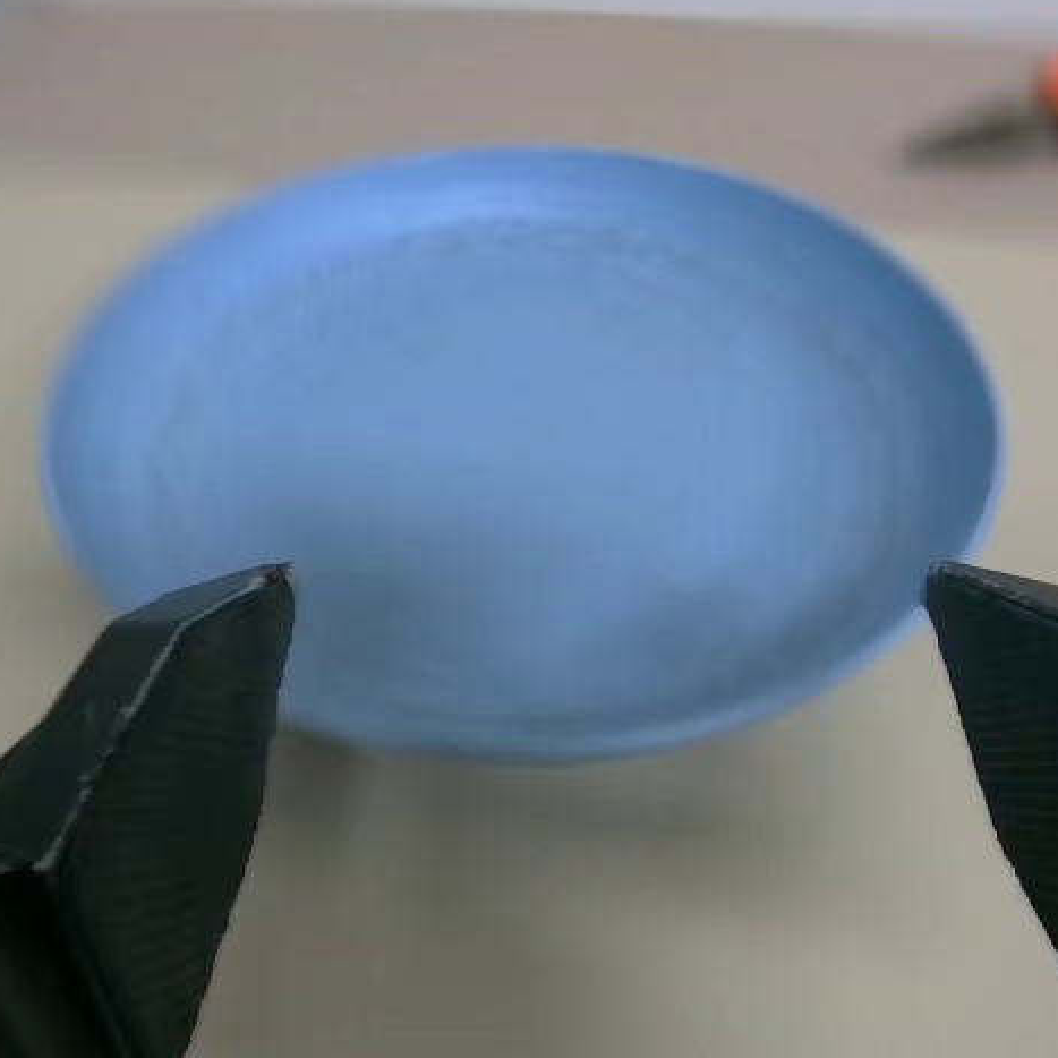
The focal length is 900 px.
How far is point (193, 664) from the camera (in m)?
0.076
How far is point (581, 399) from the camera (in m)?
0.209
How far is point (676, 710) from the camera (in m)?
0.149
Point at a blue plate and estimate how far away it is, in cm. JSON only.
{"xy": [524, 433], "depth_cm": 20.2}
